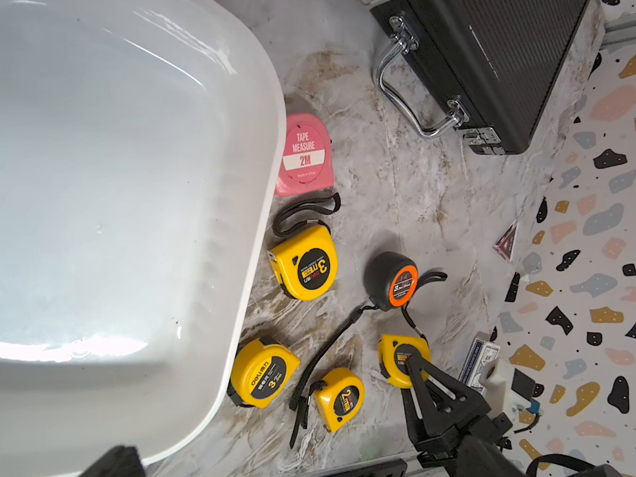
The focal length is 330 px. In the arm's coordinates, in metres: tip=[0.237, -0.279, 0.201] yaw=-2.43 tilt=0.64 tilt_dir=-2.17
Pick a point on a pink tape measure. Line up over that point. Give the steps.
Pink tape measure: pixel (307, 152)
Going straight down, the gripper lands at: (149, 278)
Gap right in the image ~ 0.124 m
Gap up in the image ~ 0.079 m
Image right, in the arm's axes = (cos(yaw), sin(yaw)) = (cos(-2.43), sin(-2.43)) = (-0.757, -0.653)
Image up, in the arm's axes = (-sin(yaw), cos(yaw)) = (0.653, -0.757)
Move = gap right * image right + gap up * image up = 0.124 * (-0.757, -0.653) + 0.079 * (0.653, -0.757) = (-0.042, -0.141) m
Target = tip + move = (0.237, -0.279) + (-0.042, -0.141) = (0.195, -0.420) m
Length of the move = sqrt((-0.042)**2 + (-0.141)**2) = 0.147 m
Lined up before the move (within 0.02 m)? 0.147 >= 0.02, so no
